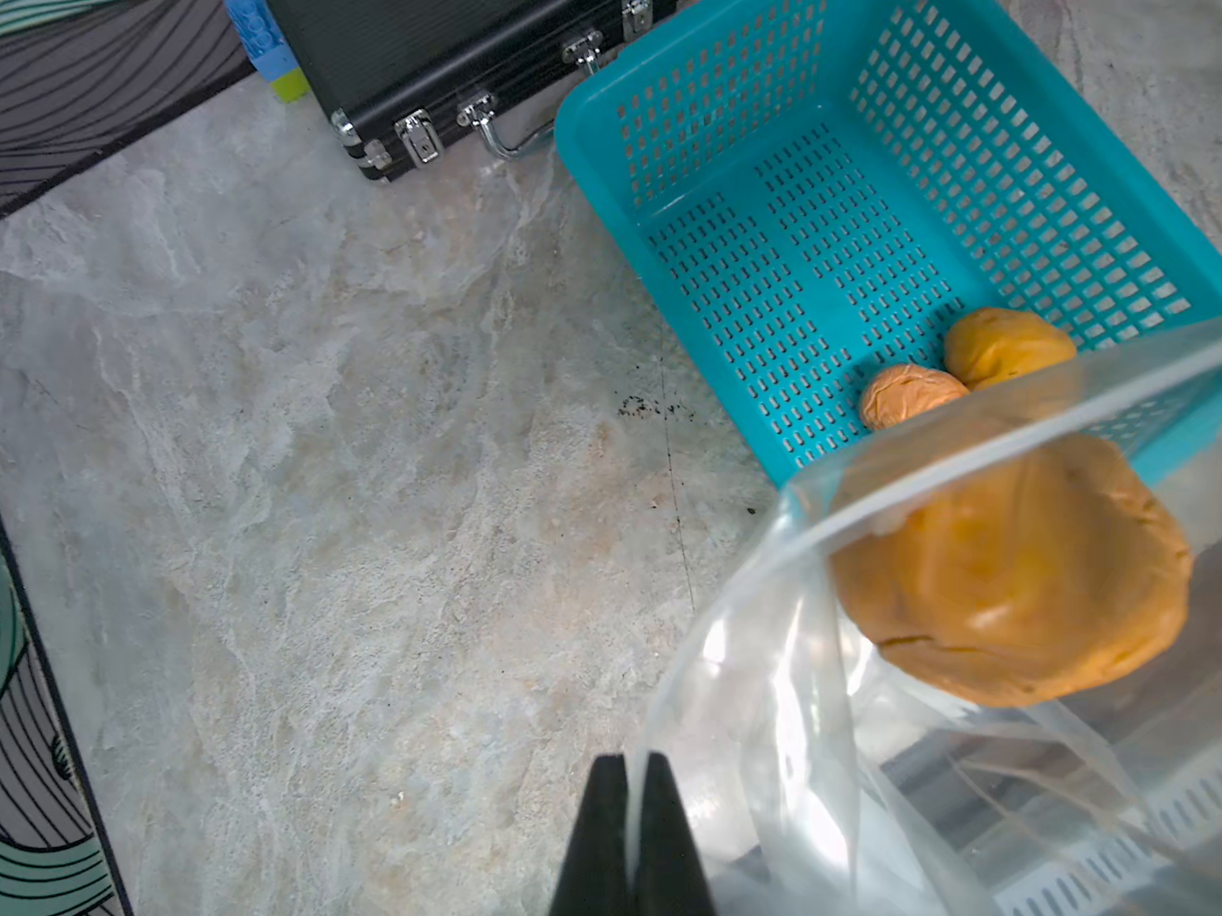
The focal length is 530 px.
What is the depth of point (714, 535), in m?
0.385
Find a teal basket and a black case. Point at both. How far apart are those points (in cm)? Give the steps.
Teal basket: pixel (842, 166), depth ~ 41.9 cm
Black case: pixel (399, 50), depth ~ 38.2 cm
Gap across the image ~ 33.9 cm
Depth gap = 41.9 - 38.2 = 3.7 cm
Straight-line distance = sqrt(gap across the image**2 + depth gap**2) = sqrt(33.9**2 + 3.7**2) = 34.1 cm
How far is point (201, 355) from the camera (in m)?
0.427
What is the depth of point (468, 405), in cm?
40.9
